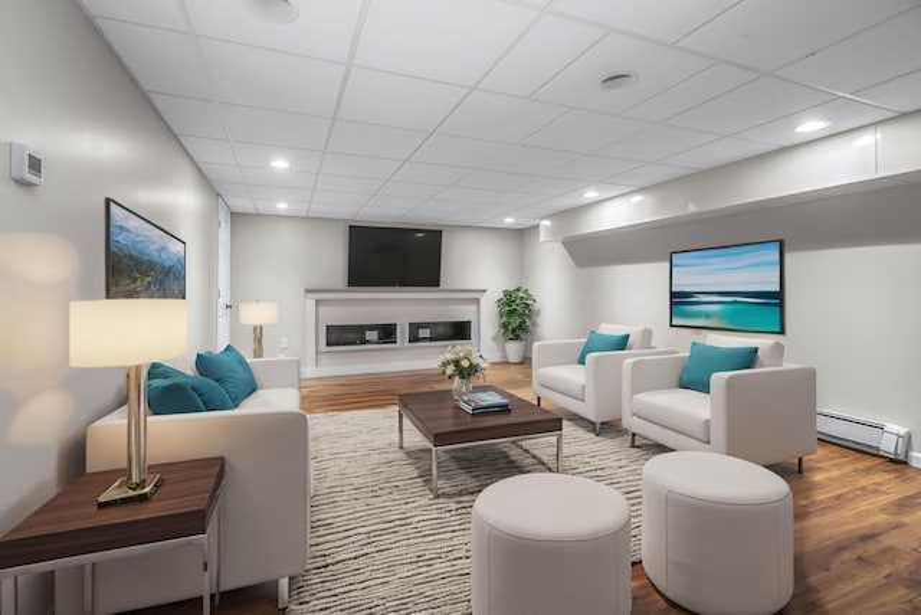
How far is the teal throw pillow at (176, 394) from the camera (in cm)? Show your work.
Endpoints: (148, 405), (202, 402)
Physical span ~ 23.2 cm
Span in the image = sqrt((202 - 148)**2 + (405 - 402)**2) = 54 px
Focal length ~ 430 px
Distance from the camera = focal length * physical span / span in the image = 430 * 23.2 / 54 = 184.7 cm
